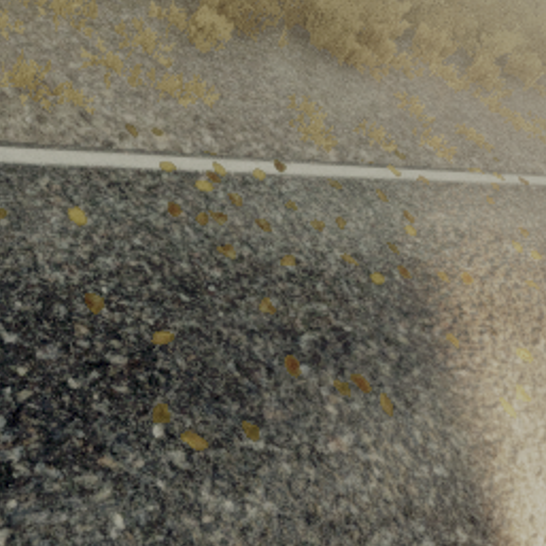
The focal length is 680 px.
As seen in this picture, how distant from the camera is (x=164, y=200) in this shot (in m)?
4.85

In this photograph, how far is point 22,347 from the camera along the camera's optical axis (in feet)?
11.3

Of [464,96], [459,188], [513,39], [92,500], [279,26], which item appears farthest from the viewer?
[513,39]

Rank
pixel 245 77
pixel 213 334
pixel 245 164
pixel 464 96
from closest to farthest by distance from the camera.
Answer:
pixel 213 334 < pixel 245 164 < pixel 245 77 < pixel 464 96

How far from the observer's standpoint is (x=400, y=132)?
26.6ft

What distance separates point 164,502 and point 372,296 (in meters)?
2.57

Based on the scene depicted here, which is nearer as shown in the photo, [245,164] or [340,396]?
[340,396]

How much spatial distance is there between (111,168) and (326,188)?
2.11 meters

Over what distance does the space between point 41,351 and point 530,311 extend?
4.53 meters

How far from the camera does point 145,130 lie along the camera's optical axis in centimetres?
552

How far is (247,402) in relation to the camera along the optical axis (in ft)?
13.2

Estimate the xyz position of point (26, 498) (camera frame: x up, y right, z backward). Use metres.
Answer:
(-0.99, -1.11, -2.97)

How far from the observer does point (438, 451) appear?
461cm

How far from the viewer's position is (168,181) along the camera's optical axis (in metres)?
5.04

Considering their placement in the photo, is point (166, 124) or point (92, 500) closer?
point (92, 500)

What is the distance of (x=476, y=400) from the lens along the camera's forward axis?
16.9 ft

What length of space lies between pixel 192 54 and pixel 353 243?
8.87 feet

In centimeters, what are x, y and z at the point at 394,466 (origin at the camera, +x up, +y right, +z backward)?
(-114, 69, -432)

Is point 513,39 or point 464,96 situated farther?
point 513,39

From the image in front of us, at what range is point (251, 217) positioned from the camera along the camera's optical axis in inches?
207

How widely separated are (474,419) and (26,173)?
3492 millimetres

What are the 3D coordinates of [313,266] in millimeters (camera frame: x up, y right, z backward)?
(66, 272, -5226)

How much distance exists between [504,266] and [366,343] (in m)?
2.43
